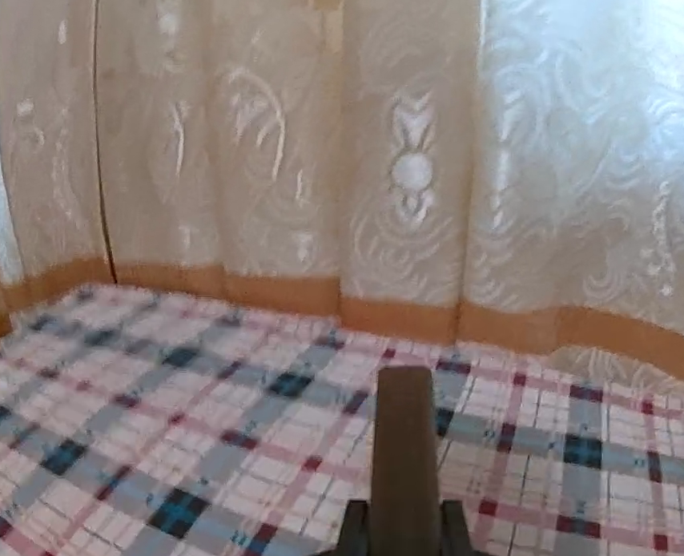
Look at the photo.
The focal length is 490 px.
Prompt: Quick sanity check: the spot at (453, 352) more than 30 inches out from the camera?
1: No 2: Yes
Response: 1

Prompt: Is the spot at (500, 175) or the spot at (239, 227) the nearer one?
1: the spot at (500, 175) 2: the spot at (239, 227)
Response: 1

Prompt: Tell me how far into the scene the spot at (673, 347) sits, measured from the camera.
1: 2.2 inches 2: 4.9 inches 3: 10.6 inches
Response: 3

